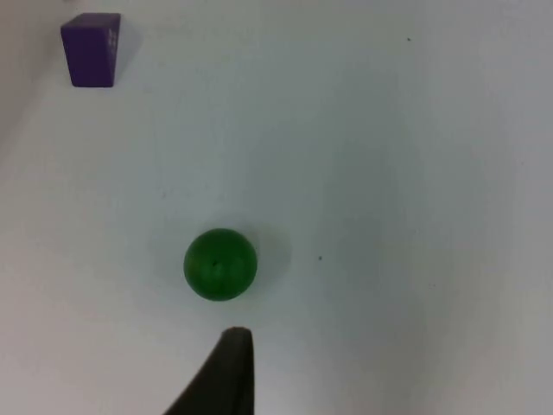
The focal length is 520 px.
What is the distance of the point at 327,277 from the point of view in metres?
0.34

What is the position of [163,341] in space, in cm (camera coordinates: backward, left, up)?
(-33.7, 7.1, -7.6)

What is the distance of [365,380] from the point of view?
1.075ft

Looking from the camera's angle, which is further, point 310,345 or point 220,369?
point 310,345

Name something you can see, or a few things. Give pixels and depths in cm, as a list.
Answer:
- purple block [92,49]: 36.0 cm
- green ball [219,264]: 30.9 cm

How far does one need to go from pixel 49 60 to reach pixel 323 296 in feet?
0.85

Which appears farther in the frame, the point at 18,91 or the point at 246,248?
the point at 18,91

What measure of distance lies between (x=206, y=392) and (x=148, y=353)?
0.880 feet

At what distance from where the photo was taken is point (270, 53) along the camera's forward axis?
1.246 feet

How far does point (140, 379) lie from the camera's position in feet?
1.09

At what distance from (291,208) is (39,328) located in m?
0.18

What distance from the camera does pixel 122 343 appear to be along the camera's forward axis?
0.34 m

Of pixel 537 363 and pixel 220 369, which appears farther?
pixel 537 363

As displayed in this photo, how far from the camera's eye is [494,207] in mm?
349

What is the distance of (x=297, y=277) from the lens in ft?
1.13

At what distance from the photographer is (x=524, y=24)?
0.38 m

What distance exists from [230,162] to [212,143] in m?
0.02

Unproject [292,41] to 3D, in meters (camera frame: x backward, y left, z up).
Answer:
(-0.381, -0.012, 0.130)
